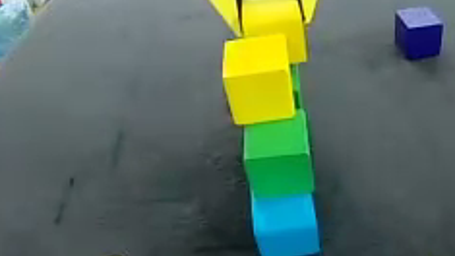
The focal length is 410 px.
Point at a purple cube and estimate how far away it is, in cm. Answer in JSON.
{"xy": [419, 30], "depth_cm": 29.7}
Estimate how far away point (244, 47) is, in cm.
19.5
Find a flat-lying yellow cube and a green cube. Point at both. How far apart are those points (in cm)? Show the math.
Flat-lying yellow cube: pixel (256, 61), depth ≈ 18.6 cm
Green cube: pixel (277, 158), depth ≈ 18.3 cm
Offset in the image plane ≈ 4.5 cm
Depth offset = 18.6 - 18.3 = 0.3 cm
Straight-line distance = sqrt(offset in the image plane^2 + depth offset^2) = sqrt(4.5^2 + 0.3^2) = 4.5 cm
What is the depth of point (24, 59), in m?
0.422
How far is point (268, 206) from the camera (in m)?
0.196
